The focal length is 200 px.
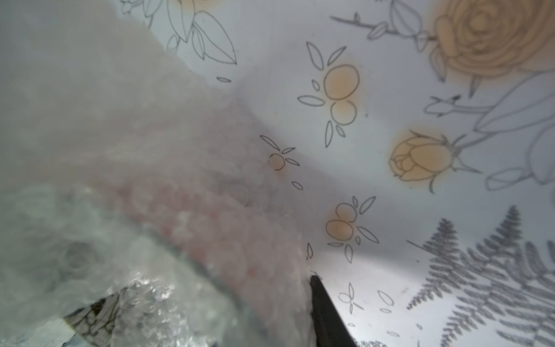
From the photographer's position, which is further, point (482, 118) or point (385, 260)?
point (385, 260)

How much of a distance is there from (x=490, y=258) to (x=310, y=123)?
0.272 feet

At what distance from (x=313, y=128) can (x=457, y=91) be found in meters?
0.047

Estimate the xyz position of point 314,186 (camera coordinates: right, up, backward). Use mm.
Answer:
(17, -6, -93)

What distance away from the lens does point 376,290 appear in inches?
3.91

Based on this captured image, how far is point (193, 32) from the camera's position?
0.090 meters

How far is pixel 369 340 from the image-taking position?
11.3cm

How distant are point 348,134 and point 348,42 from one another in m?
0.030

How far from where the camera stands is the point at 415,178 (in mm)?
75

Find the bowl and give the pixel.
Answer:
(92, 311)

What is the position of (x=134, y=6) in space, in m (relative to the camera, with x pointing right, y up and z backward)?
(-0.068, 0.074, -0.097)

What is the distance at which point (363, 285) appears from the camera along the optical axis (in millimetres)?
102

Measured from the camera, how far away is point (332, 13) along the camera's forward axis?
0.068 m

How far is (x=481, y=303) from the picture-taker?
0.265 ft

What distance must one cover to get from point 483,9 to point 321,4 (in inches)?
1.78

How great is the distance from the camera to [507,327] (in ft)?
0.262

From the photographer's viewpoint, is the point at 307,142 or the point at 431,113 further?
the point at 307,142
